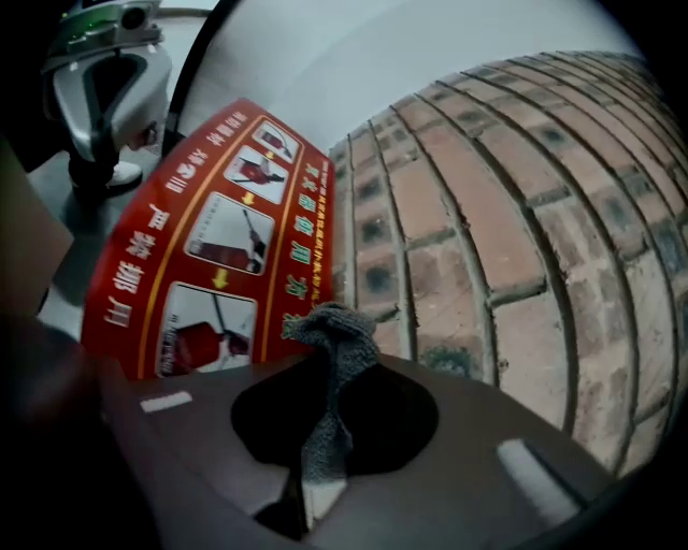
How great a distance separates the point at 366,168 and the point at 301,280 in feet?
0.70

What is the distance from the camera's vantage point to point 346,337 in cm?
9.0

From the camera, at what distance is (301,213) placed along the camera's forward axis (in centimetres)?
17.8

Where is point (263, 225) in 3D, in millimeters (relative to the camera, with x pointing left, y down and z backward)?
(71, -42, -140)

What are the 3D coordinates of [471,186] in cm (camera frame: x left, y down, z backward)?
(-12.5, -8.1, -12.0)

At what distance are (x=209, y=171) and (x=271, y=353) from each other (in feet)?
0.54

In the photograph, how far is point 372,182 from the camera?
217mm

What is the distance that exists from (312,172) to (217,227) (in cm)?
16.5

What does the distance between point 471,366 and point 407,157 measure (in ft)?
0.80

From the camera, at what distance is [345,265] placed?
7.86 inches

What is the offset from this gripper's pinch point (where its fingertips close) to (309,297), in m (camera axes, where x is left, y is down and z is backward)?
(0.024, -0.028, -0.047)

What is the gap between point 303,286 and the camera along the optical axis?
0.15 metres

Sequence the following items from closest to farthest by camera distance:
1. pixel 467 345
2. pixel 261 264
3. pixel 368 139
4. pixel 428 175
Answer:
pixel 467 345 < pixel 261 264 < pixel 428 175 < pixel 368 139

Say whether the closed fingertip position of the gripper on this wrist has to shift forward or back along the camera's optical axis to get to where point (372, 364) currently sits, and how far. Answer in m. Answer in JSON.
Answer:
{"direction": "back", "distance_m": 0.034}

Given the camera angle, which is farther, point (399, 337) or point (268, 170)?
point (268, 170)

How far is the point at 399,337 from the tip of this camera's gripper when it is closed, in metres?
0.06

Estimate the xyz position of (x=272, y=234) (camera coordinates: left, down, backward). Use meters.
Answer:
(0.064, -0.034, -0.144)

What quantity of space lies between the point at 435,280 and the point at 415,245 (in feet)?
0.13

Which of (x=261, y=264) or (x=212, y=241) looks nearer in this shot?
(x=212, y=241)

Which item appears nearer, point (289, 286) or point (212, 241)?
point (212, 241)

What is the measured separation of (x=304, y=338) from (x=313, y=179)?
20.8cm

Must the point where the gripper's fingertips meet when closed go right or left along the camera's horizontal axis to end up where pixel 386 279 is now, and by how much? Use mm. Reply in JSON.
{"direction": "right", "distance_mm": 52}

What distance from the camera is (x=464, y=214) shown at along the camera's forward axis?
12.0cm

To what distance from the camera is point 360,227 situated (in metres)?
0.20

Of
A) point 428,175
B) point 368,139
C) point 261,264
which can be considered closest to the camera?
point 261,264

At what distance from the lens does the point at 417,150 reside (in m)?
0.18

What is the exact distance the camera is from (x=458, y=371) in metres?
0.09
